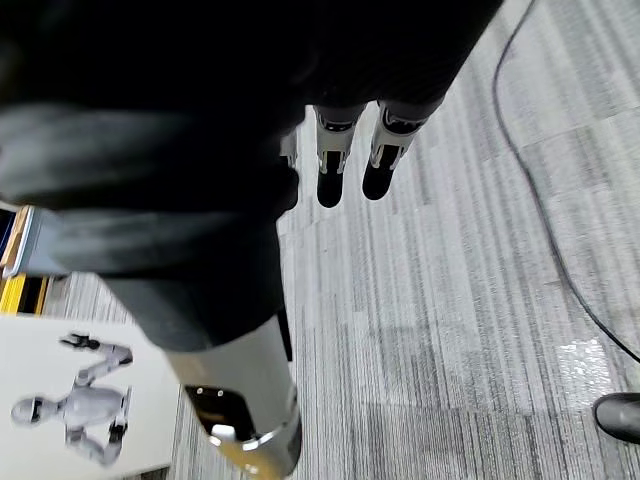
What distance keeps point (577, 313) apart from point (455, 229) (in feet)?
0.770

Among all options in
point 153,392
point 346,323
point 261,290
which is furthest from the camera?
point 153,392

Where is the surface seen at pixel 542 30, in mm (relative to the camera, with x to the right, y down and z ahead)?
(460, -444, 592)

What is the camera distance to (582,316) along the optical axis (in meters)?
0.467

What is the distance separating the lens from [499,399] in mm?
506

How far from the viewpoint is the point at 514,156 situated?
571 millimetres

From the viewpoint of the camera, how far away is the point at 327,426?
69.0 cm

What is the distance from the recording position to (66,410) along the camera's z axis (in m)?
0.781

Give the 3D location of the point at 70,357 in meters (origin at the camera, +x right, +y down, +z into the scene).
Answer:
(-0.657, 0.285, 0.819)

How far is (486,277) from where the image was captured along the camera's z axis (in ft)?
1.825

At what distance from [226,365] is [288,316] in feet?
2.582

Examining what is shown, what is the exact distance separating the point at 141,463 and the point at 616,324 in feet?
3.922

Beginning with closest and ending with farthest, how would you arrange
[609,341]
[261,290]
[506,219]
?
[261,290]
[609,341]
[506,219]

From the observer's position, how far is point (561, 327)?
18.85 inches

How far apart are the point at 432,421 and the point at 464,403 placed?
0.225ft

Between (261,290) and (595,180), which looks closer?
(261,290)

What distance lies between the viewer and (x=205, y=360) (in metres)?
0.063

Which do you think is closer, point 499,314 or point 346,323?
point 499,314

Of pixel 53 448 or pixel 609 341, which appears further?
pixel 53 448

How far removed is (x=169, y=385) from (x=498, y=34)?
4.361ft

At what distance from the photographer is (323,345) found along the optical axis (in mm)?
745

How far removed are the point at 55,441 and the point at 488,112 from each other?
1.262 metres

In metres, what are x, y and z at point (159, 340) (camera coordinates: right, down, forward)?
(-0.032, 0.018, 0.063)
